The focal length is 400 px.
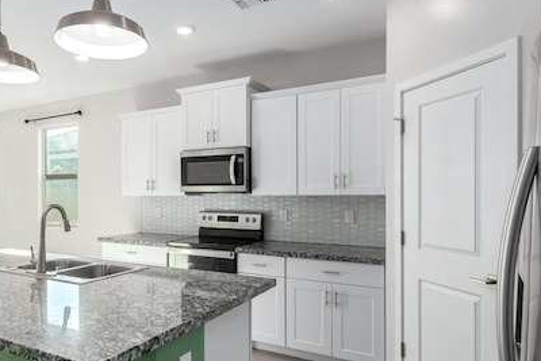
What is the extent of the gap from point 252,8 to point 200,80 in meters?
1.56

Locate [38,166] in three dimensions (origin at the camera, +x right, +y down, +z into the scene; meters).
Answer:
(-3.33, -0.20, 5.34)

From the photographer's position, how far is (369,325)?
299 centimetres

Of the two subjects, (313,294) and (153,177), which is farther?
(153,177)

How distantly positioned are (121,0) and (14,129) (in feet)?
13.4

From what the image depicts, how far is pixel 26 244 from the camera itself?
213 inches

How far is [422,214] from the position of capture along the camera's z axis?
257 cm

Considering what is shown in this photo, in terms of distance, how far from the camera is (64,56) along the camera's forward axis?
3.60 metres

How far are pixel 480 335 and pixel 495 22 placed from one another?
1.56 m

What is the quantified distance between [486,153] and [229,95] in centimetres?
218

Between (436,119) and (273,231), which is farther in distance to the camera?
(273,231)

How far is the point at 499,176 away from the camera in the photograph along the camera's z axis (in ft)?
6.99

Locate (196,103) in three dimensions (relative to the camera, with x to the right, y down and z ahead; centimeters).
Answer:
(-73, -75, 385)

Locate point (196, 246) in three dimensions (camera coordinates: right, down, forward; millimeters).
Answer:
(-675, 598, 3543)

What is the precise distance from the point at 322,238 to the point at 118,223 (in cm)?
260

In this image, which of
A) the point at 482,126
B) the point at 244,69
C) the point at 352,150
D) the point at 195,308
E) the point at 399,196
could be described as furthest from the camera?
the point at 244,69

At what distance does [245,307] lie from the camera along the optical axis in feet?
6.74

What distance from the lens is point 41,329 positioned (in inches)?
47.4

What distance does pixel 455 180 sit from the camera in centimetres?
235

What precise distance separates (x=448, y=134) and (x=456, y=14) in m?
0.65

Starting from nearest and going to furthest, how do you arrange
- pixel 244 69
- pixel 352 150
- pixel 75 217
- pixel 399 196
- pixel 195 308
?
pixel 195 308
pixel 399 196
pixel 352 150
pixel 244 69
pixel 75 217

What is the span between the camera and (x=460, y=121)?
2330 millimetres
